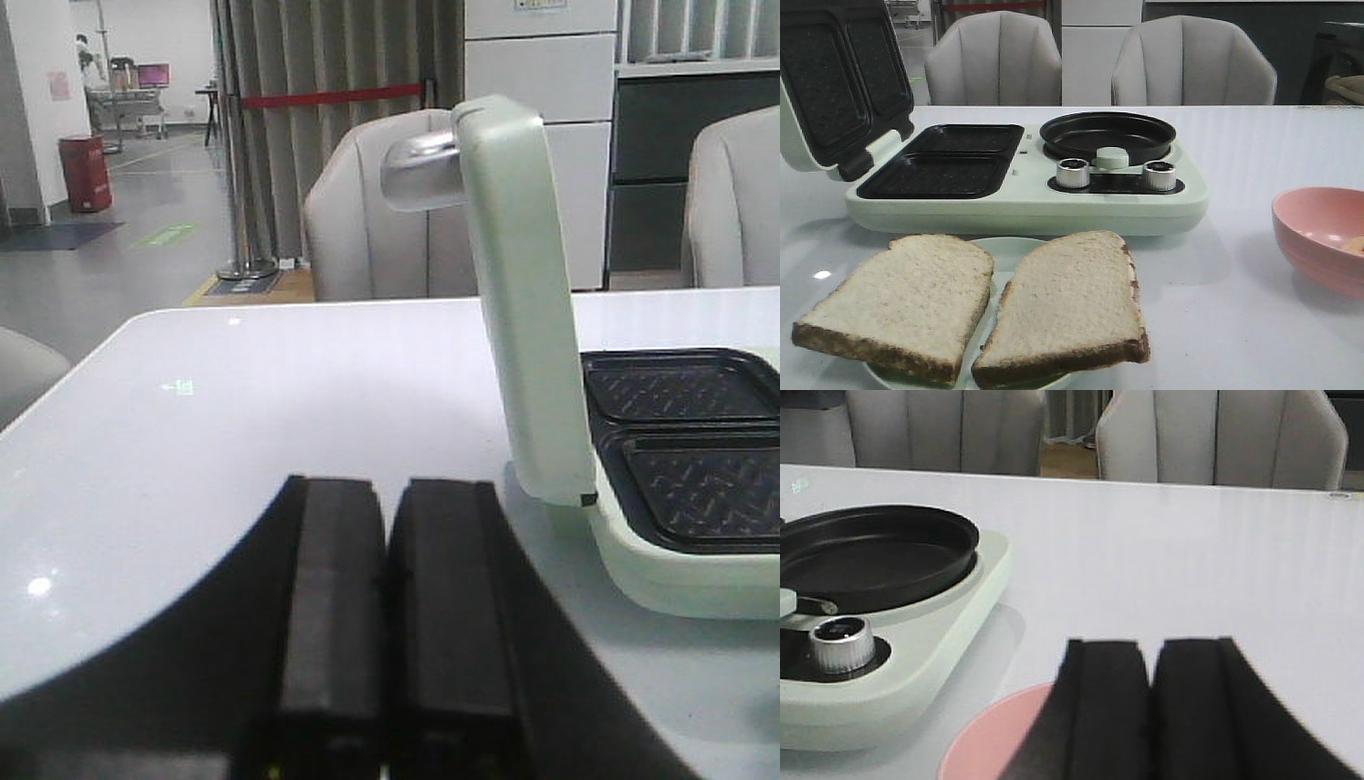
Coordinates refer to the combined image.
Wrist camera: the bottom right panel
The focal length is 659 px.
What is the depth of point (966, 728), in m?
0.330
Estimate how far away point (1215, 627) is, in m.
0.550
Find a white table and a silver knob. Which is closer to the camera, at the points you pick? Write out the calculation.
White table: pixel (1275, 591), depth ≈ 61.5 cm
Silver knob: pixel (844, 640), depth ≈ 36.9 cm
Compare the depths: 36.9 < 61.5
Closer: silver knob
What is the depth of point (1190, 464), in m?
1.356
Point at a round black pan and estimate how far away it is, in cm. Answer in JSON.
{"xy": [858, 556], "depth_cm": 53.3}
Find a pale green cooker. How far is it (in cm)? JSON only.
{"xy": [887, 671], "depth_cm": 37.5}
